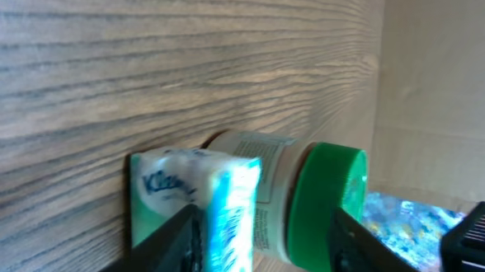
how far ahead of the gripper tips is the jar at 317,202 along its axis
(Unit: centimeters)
1.9cm
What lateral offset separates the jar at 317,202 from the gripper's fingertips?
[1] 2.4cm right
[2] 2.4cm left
[1]
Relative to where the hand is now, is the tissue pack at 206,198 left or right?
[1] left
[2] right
[1]
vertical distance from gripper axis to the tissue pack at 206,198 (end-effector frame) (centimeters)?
1.0cm up
